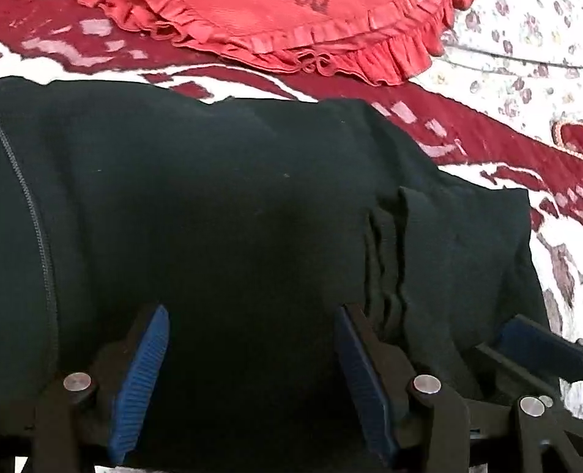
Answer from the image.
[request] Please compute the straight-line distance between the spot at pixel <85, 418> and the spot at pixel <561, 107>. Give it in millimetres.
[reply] ~682 mm.
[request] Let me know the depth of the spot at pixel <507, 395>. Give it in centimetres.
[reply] ~13.0 cm.
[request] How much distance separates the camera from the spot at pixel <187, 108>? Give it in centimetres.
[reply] ~17.4 cm.
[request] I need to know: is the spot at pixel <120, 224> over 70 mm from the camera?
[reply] Yes.
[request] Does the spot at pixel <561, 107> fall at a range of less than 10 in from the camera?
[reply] No.
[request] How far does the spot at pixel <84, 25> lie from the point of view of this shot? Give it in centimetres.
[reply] ~23.3 cm.
